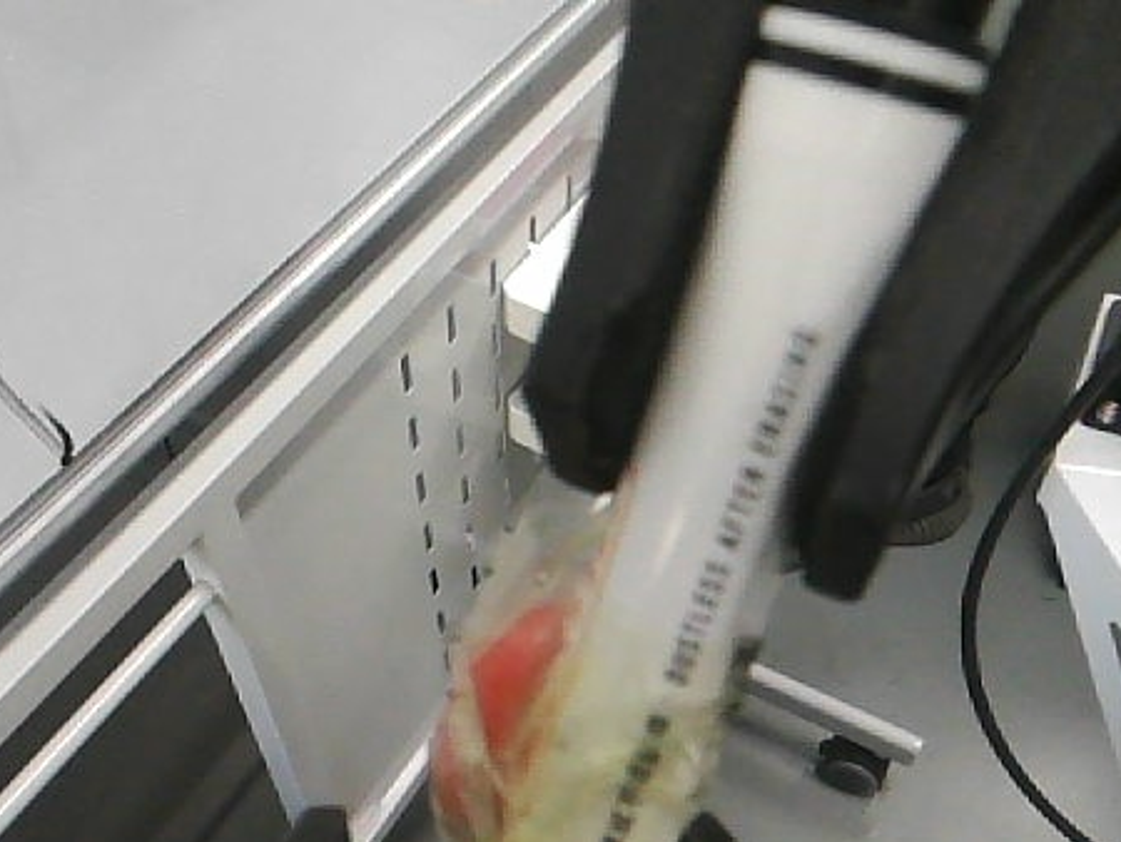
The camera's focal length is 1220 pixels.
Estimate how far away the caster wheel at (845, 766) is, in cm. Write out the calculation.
Actual size ≈ 6.8 cm
Opposite edges: (818, 754), (883, 785)
Apparent size = sqrt((883 - 818)^2 + (785 - 754)^2) = 72 px
Depth = focal length * actual size / apparent size = 1220 * 6.8 / 72 = 115.2 cm
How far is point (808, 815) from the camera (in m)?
1.24
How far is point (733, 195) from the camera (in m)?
0.09
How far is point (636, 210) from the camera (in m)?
0.09
